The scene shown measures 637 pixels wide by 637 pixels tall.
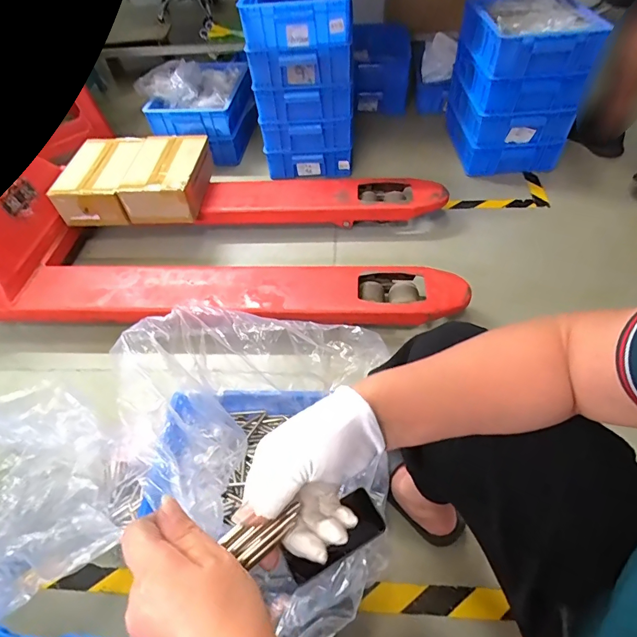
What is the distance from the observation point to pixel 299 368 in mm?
949

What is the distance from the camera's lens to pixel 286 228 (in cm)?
125.6

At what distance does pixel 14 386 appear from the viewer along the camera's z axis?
99.7 centimetres

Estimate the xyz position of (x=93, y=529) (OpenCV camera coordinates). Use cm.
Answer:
(-40.5, 38.0, 74.0)

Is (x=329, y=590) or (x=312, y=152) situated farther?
(x=312, y=152)

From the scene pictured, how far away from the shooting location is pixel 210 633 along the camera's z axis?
9.09 inches

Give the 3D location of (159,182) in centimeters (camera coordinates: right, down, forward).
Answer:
(-43.2, -37.0, 111.2)

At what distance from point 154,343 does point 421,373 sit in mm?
505

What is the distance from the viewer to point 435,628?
66.2 centimetres

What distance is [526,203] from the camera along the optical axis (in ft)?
4.14

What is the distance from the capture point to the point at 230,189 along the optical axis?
48.24 inches

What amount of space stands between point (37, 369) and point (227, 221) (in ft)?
2.07

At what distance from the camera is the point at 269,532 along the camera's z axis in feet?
0.97

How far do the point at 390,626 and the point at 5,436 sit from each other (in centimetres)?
70.6

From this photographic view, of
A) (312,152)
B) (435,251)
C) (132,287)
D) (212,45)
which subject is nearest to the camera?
(132,287)

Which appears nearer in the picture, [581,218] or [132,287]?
[132,287]

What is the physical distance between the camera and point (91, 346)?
1.00 meters

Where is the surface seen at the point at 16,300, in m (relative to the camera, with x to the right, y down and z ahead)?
(-0.760, -0.045, 1.035)

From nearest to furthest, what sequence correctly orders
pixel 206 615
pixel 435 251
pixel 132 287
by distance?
1. pixel 206 615
2. pixel 132 287
3. pixel 435 251

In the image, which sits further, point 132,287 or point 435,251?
point 435,251

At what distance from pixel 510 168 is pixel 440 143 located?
253mm

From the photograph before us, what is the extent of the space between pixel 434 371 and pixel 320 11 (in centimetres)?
103.0

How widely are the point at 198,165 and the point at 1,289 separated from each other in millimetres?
604
